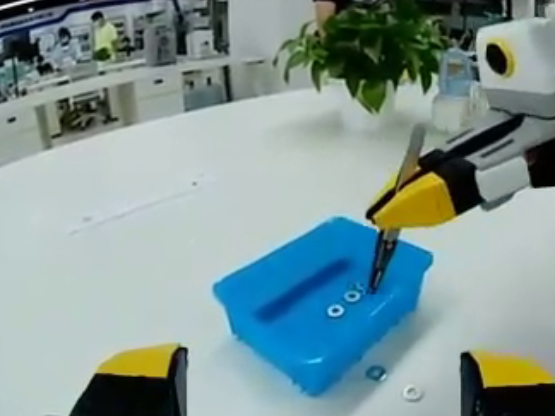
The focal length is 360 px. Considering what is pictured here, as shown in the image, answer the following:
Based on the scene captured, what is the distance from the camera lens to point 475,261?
37.2cm

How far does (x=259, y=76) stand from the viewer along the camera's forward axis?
318.5 centimetres

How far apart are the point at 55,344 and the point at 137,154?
1.853 ft

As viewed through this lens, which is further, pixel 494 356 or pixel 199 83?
pixel 199 83

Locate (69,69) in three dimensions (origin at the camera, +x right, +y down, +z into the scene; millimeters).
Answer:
(-2757, -1681, 3866)

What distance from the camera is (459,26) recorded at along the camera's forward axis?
4108 millimetres

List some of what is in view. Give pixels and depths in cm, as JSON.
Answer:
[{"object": "tweezers", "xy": [386, 237], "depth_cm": 21.9}, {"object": "container", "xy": [290, 315], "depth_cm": 33.1}]

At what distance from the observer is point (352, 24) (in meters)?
0.69

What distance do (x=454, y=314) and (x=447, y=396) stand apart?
9.8cm

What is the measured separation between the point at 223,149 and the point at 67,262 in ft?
1.43

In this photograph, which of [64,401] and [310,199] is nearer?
[64,401]

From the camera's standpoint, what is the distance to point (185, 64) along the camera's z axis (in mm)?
2716

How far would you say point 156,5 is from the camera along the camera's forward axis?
4.85 meters

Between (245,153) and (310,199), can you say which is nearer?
(310,199)

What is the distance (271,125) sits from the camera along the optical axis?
922mm

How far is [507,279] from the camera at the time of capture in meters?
0.33

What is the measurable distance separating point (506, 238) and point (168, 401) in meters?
0.45

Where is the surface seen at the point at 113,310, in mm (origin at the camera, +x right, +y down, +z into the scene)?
(-177, 111, 349)
